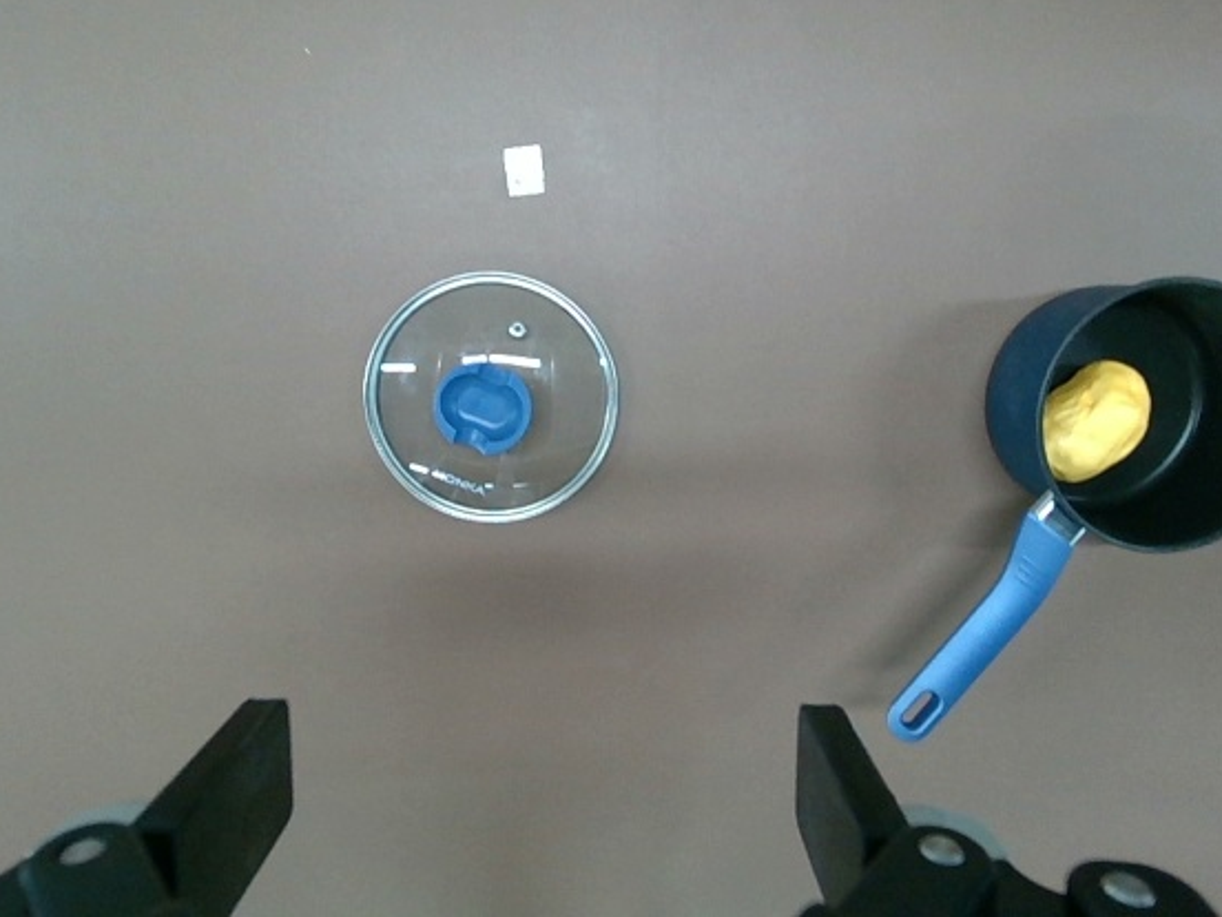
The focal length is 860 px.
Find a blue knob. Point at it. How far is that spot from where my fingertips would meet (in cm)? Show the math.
Where the fingertips would meet: at (548, 719), depth ~ 16.4 cm
Blue knob: at (485, 397), depth ~ 53.6 cm
Ahead = object depth - fingertip depth = 53.6 - 16.4 = 37.2 cm
Right of the fingertips ~ -6.2 cm
Down from the fingertips ~ -6.1 cm
Distance = sqrt(ahead**2 + right**2 + down**2) = sqrt(37.2**2 + (-6.2)**2 + (-6.1)**2) = 38.2 cm
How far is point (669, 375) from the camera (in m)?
0.59
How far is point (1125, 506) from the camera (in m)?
0.59
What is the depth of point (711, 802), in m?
0.63
